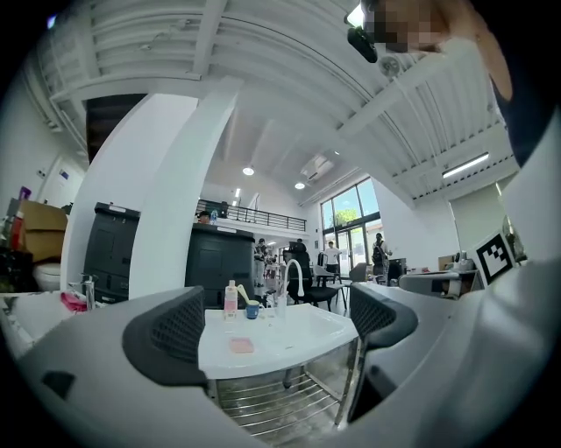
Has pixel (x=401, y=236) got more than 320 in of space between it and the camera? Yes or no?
no
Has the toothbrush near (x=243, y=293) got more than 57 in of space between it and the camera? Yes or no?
no
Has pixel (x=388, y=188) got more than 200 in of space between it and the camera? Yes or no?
no
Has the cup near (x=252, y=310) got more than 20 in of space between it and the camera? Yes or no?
yes
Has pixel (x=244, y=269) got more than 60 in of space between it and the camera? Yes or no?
no
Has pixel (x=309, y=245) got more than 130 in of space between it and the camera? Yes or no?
yes
